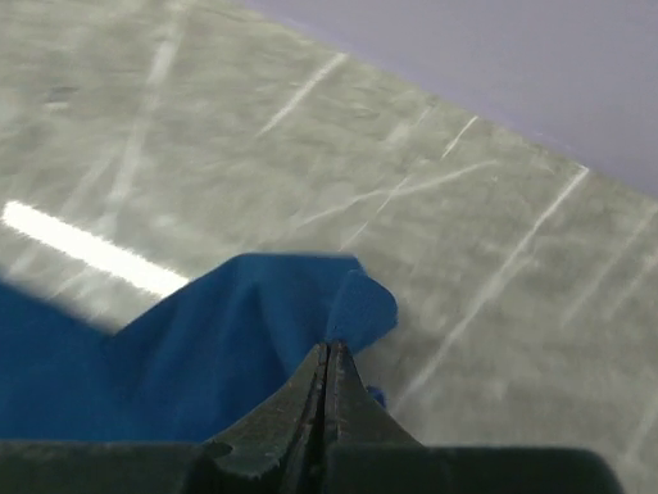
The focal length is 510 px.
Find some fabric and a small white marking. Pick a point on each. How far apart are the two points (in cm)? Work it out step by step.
Fabric: at (19, 368), depth ≈ 25.0 cm
Small white marking: at (76, 243), depth ≈ 26.0 cm
Offset across the image ≈ 6.8 cm
Depth offset = 26.0 - 25.0 = 1.0 cm
Distance = √(offset across the image² + depth offset²) = √(6.8² + 1.0²) = 6.9 cm
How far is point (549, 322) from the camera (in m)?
0.272
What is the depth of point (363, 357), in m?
0.264
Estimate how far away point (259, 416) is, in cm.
9.2
